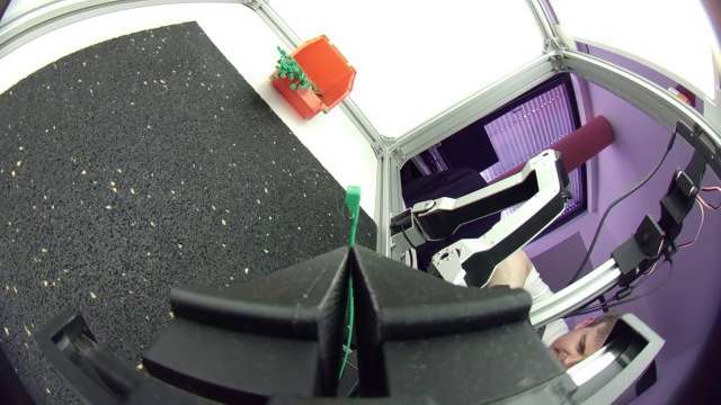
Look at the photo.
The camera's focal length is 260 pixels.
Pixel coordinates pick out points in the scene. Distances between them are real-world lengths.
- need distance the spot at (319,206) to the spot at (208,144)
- 20.9 centimeters
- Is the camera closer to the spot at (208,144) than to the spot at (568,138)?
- yes
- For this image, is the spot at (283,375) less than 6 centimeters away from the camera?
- yes
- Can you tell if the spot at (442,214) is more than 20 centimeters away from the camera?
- yes
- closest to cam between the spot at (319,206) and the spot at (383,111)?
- the spot at (319,206)
